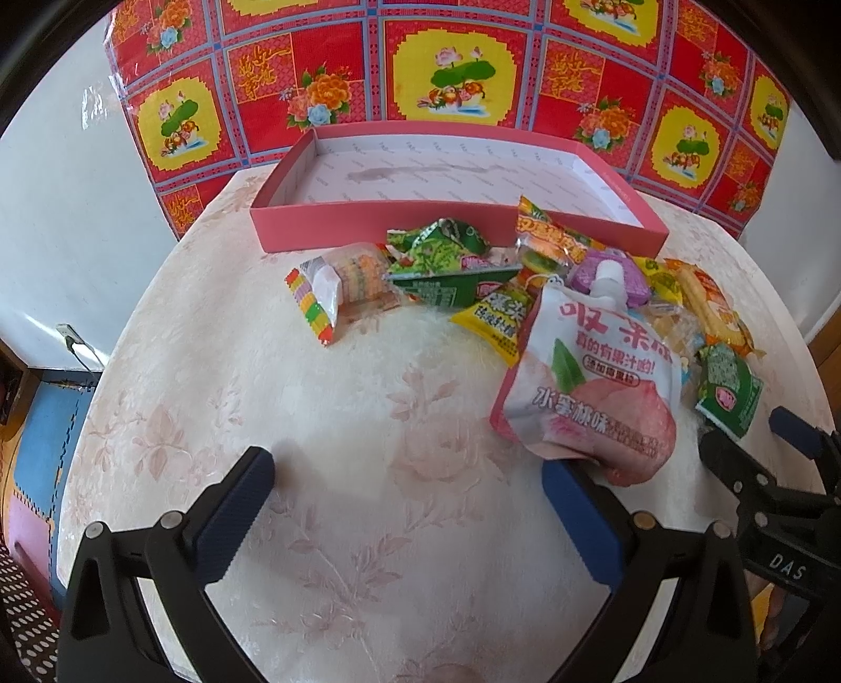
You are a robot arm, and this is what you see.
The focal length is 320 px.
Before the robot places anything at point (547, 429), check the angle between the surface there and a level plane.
57 degrees
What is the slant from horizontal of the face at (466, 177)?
0 degrees
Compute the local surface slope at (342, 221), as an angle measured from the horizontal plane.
87 degrees
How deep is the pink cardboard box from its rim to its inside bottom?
0.028 metres
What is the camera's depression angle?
54 degrees
